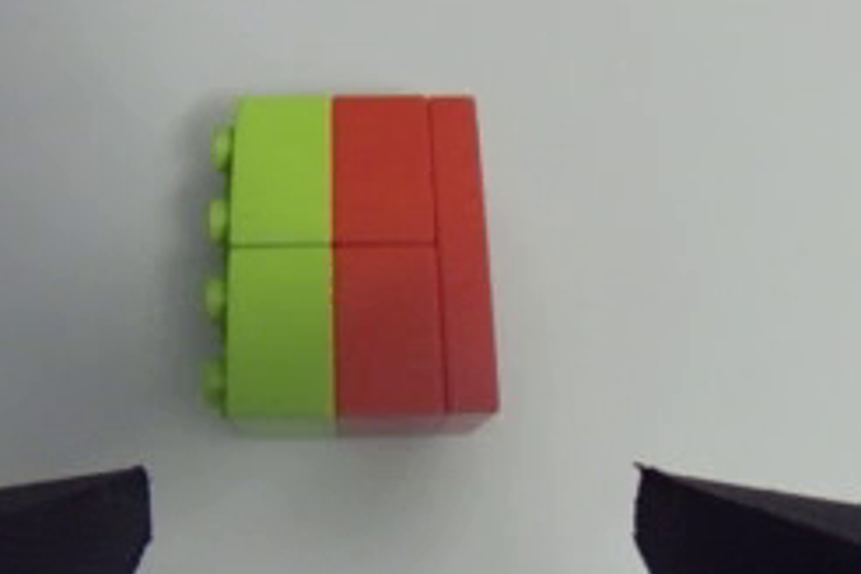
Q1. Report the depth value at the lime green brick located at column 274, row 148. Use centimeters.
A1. 15.0 centimeters

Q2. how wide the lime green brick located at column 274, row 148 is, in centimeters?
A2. 1.9 centimeters

